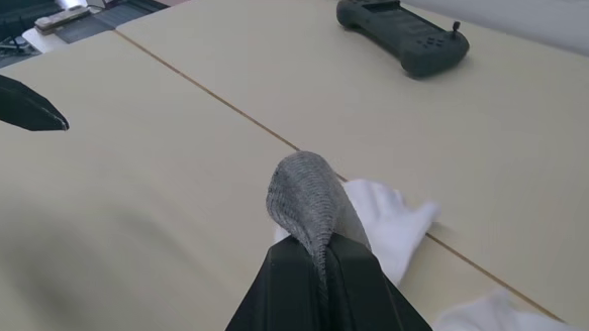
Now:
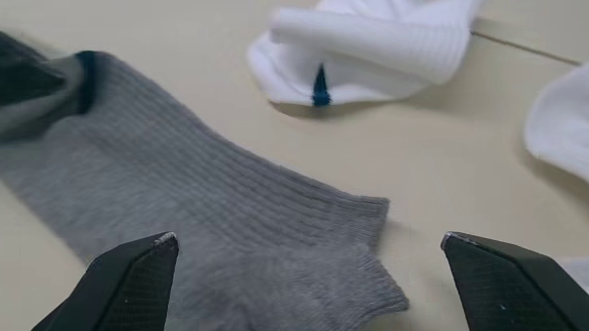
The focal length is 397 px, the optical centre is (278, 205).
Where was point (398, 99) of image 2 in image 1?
hidden
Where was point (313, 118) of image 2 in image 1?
hidden
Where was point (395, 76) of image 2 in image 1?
hidden
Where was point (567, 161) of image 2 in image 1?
out of view
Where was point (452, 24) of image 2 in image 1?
[403, 243]
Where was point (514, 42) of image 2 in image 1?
[454, 246]
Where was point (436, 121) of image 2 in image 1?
hidden
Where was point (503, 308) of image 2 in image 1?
on the gripper
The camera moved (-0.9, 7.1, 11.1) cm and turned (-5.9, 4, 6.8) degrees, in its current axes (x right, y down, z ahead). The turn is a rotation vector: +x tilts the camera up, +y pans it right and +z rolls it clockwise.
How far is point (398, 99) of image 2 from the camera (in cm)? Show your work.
In image 1: hidden, so can't triangulate
Depth by eye ≈ 18.6 cm
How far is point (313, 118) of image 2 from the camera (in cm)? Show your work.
In image 1: hidden, so can't triangulate
Depth by eye ≈ 18.5 cm
